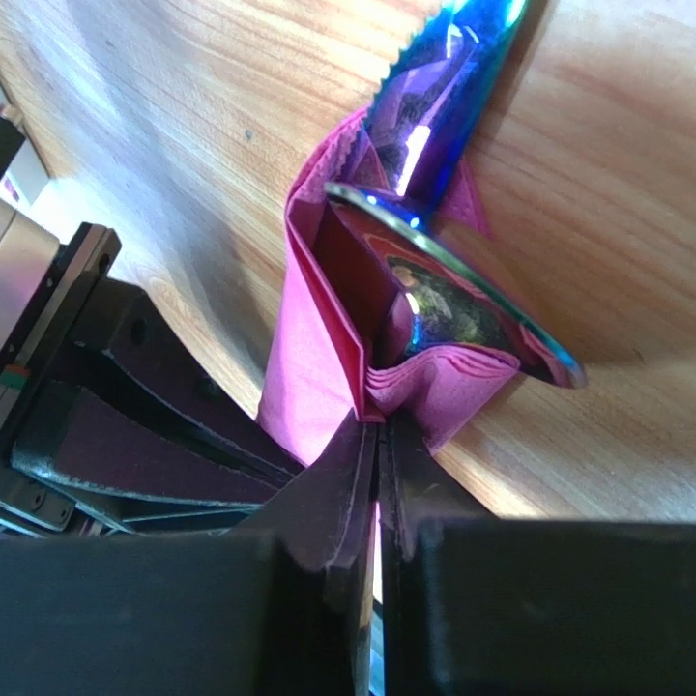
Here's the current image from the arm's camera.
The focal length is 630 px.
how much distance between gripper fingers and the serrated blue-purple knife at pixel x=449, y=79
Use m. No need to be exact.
0.09 meters
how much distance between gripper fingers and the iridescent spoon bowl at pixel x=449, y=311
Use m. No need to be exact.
0.06 meters
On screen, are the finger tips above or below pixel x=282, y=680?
above
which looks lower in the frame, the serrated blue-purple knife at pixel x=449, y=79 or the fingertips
the fingertips
